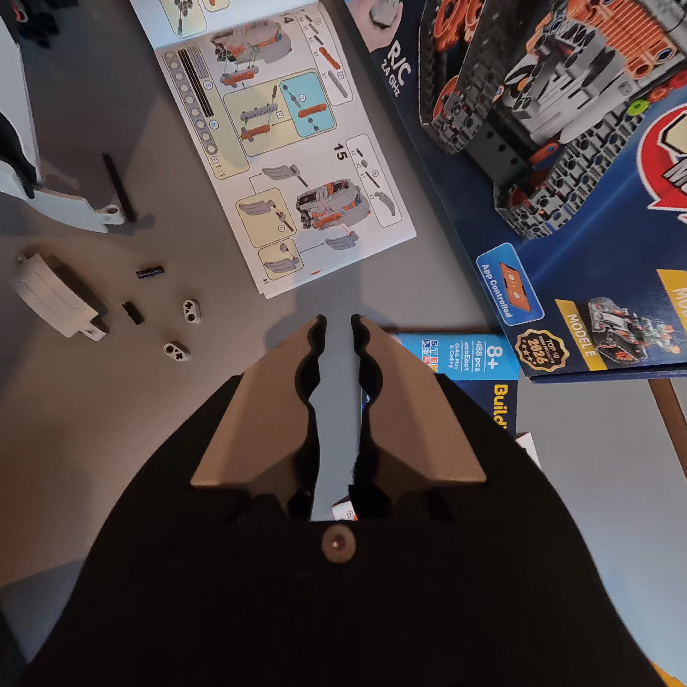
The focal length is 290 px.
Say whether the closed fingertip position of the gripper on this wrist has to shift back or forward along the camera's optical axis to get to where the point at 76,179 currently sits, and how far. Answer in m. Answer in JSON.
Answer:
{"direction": "forward", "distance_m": 0.041}

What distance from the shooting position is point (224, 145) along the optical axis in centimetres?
20.2

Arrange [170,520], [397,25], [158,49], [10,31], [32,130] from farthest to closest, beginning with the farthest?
[158,49], [397,25], [32,130], [10,31], [170,520]

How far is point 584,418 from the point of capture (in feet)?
0.776

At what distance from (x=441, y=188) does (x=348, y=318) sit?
10.9cm

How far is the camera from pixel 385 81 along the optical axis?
196 millimetres

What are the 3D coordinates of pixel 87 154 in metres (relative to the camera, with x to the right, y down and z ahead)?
(-0.173, -0.128, 0.195)

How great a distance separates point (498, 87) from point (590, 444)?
263 mm

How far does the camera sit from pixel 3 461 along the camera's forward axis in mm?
188

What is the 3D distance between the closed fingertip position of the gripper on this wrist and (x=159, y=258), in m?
0.143

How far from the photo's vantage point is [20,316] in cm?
19.0

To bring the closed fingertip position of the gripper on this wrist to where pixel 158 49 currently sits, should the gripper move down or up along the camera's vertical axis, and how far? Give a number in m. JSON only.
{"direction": "up", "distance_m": 0.186}

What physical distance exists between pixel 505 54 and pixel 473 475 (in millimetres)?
195

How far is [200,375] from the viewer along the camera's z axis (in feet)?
0.666

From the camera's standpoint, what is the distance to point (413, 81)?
18.1 centimetres

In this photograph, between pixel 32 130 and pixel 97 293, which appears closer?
pixel 32 130

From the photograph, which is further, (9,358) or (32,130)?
(9,358)

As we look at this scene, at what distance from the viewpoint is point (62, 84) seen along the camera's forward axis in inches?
7.62

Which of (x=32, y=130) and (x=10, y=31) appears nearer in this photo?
(x=10, y=31)

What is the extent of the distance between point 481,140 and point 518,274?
81 millimetres

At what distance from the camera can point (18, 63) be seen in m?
0.118

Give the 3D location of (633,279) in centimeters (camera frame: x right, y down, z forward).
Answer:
(14.1, -3.1, 14.0)

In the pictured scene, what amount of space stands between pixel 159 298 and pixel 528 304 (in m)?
0.246

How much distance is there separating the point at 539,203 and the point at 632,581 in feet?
1.037

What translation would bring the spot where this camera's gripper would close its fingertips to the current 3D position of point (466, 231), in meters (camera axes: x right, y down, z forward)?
(0.085, -0.063, 0.042)

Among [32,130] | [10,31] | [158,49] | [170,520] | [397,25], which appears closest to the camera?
[170,520]

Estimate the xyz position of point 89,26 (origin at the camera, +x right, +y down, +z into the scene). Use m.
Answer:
(-0.172, -0.215, 0.196)
